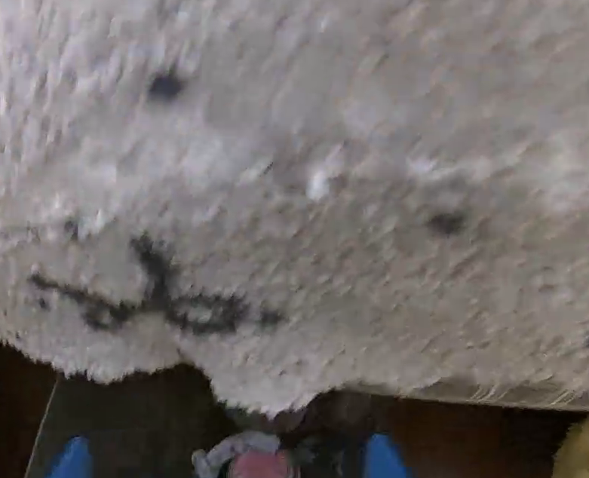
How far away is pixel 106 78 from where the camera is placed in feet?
0.27

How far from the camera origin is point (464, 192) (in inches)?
3.55

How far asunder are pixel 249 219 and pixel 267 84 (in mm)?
37

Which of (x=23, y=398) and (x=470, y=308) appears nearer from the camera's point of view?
(x=470, y=308)

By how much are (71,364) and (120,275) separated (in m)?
0.10

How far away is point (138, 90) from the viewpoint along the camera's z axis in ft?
0.28

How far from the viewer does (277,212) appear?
0.347ft

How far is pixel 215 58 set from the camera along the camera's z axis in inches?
3.07

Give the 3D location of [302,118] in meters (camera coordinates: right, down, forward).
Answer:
(0.002, -0.023, 0.085)

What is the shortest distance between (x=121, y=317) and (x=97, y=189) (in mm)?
72

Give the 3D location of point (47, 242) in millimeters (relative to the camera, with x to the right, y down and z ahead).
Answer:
(-77, -1, 132)

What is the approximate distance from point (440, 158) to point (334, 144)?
0.02 metres

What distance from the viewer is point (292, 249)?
11.4 cm

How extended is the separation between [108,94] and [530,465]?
38.4 cm

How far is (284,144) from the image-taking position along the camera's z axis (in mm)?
91

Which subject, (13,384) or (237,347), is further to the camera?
(13,384)

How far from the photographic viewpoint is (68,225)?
0.404 ft

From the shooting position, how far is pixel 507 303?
113 mm

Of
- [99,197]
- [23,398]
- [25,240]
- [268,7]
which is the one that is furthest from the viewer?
[23,398]

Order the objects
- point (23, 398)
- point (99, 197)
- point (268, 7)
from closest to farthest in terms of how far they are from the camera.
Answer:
point (268, 7)
point (99, 197)
point (23, 398)

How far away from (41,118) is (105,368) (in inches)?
5.57

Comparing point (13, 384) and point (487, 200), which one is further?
point (13, 384)

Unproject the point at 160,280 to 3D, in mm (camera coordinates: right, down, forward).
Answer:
(-41, 12, 137)
